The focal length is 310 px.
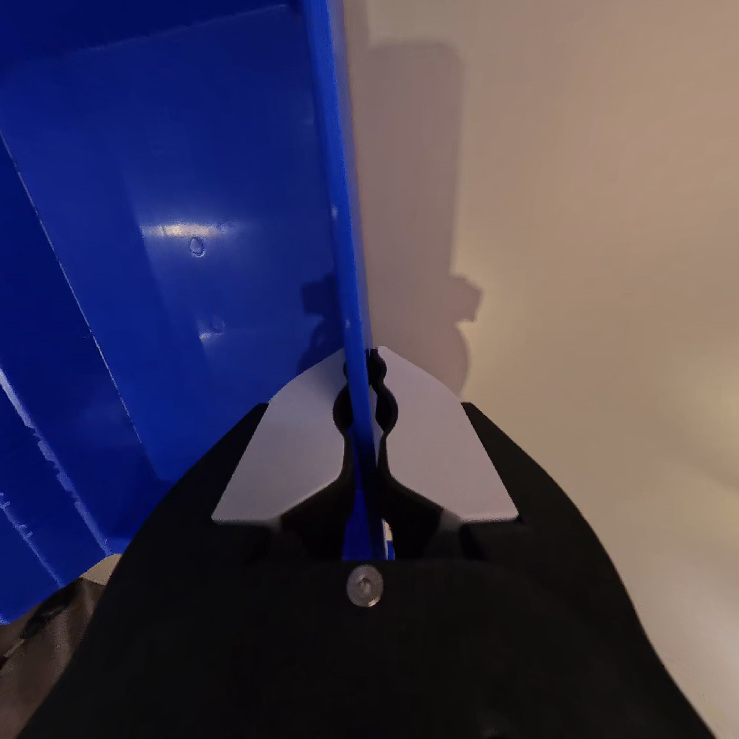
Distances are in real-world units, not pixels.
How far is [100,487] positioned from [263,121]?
23.5 cm

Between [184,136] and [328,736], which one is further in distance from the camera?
[184,136]

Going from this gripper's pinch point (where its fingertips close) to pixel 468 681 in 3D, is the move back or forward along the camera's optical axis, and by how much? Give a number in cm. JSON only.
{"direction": "back", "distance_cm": 10.5}

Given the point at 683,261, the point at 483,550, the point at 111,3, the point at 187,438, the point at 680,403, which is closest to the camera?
the point at 483,550

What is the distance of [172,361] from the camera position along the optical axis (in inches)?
7.71

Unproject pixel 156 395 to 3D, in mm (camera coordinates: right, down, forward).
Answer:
(-143, 17, 208)

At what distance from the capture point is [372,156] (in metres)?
0.15

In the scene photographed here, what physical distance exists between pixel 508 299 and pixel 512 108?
0.270 ft

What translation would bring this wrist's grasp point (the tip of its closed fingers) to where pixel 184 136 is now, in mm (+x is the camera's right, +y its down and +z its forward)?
(-86, -103, 1)

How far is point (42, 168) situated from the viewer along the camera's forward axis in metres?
0.16

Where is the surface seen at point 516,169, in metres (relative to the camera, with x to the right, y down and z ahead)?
(0.067, -0.091, 0.142)

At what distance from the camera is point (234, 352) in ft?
0.62

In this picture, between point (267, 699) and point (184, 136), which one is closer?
point (267, 699)

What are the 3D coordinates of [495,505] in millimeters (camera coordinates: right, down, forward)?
(27, 29, 67)

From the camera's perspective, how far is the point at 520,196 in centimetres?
14.6

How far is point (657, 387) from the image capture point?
0.17m

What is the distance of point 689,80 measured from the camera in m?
0.12

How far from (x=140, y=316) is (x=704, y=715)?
22.51 inches

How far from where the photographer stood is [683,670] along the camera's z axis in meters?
0.26

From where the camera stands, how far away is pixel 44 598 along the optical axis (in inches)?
6.93

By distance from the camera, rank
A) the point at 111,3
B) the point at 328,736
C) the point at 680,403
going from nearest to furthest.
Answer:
the point at 328,736 → the point at 111,3 → the point at 680,403

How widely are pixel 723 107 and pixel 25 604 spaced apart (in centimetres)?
40.6

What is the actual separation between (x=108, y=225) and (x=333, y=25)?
6.64 inches

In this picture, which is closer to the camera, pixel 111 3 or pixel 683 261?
pixel 111 3

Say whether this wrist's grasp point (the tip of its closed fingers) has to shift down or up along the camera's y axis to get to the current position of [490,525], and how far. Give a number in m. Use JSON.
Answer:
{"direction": "down", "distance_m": 0.038}

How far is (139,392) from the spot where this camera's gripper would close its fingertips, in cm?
16.7

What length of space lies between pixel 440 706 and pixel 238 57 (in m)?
0.21
